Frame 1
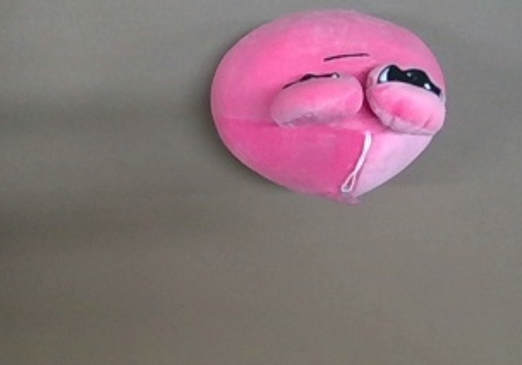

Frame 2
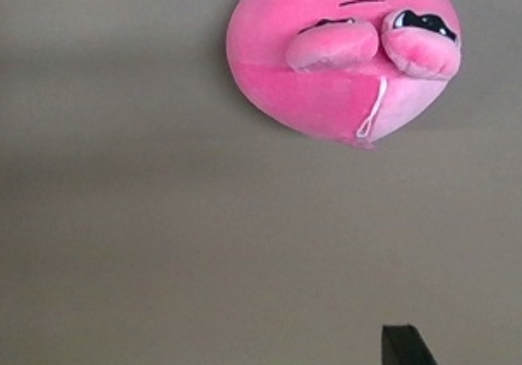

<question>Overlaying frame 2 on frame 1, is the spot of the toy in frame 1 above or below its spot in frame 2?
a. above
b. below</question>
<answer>b.</answer>
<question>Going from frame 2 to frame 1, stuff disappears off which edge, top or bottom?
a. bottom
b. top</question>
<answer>a.</answer>
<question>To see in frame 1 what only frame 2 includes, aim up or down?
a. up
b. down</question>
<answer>b.</answer>
